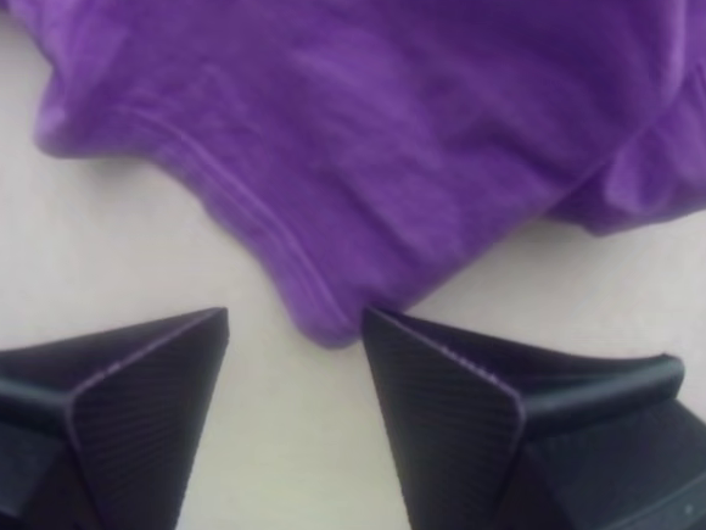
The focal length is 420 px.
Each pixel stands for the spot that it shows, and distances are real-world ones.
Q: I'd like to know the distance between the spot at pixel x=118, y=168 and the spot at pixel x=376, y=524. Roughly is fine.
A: 8 in
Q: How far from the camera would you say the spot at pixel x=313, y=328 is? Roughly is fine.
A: 5 in
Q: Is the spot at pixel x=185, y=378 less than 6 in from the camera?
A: yes
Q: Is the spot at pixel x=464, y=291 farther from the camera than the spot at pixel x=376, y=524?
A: no
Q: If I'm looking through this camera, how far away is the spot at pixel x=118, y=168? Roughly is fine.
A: 6 in
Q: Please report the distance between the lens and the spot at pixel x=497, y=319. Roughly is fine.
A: 5 in
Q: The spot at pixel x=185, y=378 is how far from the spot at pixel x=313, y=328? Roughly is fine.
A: 2 in
